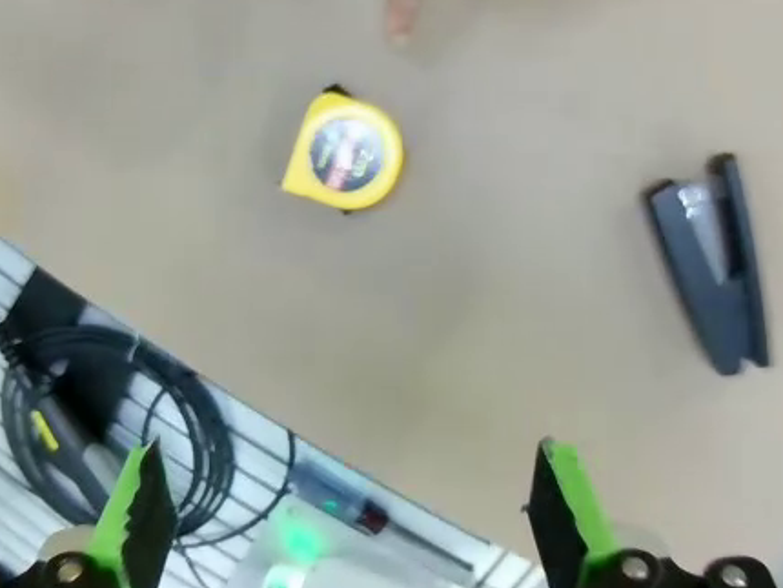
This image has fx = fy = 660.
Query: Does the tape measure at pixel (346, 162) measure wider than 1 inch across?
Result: yes
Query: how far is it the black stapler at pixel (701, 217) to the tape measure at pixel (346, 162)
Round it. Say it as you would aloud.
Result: eight inches
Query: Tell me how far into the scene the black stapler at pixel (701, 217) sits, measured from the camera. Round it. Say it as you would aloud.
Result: twelve inches
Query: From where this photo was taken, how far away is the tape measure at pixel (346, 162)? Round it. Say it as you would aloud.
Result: fourteen inches
